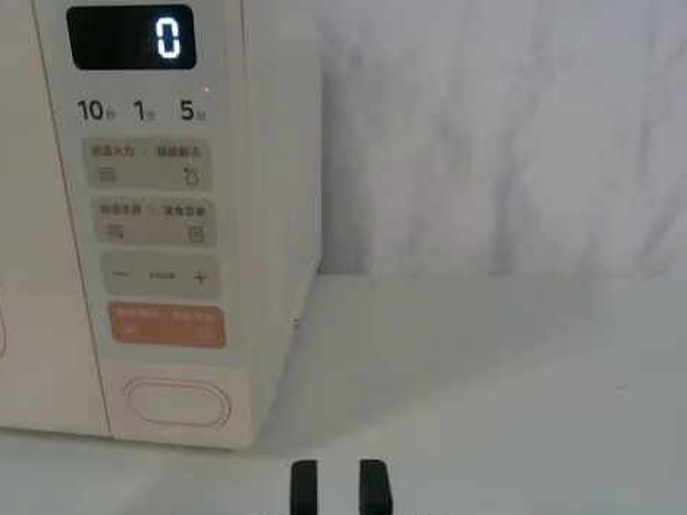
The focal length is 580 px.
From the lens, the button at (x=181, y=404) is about 304 mm away.
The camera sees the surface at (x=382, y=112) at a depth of 577 mm.
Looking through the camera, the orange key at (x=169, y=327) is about 286 mm away.
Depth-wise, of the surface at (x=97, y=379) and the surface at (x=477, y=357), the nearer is the surface at (x=97, y=379).
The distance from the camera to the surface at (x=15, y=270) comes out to 276 mm.
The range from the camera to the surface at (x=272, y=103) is 305 mm.
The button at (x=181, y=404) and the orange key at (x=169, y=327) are 48 mm apart.
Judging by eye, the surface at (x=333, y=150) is 591 mm from the camera.
